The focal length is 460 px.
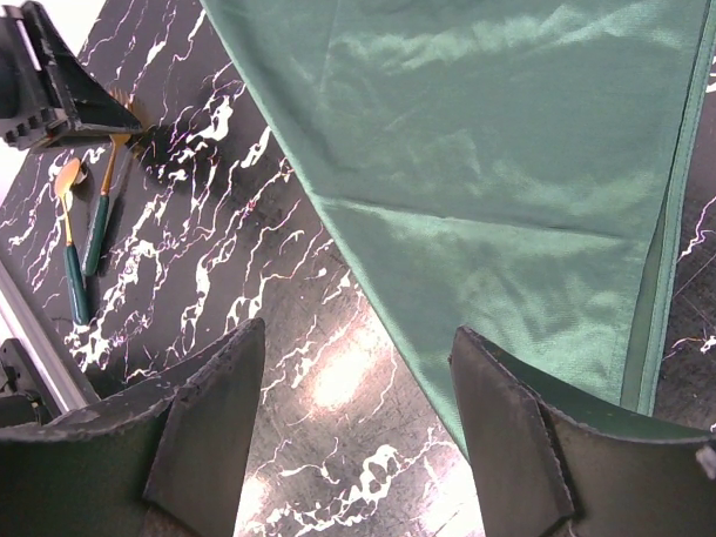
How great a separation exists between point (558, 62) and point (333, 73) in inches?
6.36

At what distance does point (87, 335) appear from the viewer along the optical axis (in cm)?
46.8

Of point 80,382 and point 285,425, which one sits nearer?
point 285,425

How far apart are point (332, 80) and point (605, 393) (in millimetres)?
286

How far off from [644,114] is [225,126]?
1.043 ft

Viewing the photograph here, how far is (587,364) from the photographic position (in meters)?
0.265

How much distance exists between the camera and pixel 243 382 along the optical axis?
12.3 centimetres

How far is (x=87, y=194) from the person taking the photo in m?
0.485

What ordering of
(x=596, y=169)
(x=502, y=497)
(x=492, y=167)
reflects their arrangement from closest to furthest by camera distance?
(x=502, y=497) → (x=596, y=169) → (x=492, y=167)

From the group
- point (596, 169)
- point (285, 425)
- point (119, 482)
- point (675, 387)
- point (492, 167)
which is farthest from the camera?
point (285, 425)

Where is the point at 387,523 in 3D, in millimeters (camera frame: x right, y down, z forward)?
(21, 175, 311)

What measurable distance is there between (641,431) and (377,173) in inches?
11.21

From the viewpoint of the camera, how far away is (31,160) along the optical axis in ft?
1.762

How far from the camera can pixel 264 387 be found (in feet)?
1.199

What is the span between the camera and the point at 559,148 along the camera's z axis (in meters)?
0.280

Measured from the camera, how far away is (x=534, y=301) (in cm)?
28.0

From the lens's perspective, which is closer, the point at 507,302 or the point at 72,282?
the point at 507,302

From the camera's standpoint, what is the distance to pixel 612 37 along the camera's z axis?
0.271 m

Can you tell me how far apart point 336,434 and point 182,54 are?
1.222 ft

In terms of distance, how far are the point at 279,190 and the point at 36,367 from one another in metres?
0.359

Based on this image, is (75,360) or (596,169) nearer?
(596,169)

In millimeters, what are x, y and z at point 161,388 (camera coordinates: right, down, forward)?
(-39, 24, 90)

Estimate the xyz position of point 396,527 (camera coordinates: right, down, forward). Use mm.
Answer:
(26, 176, 309)
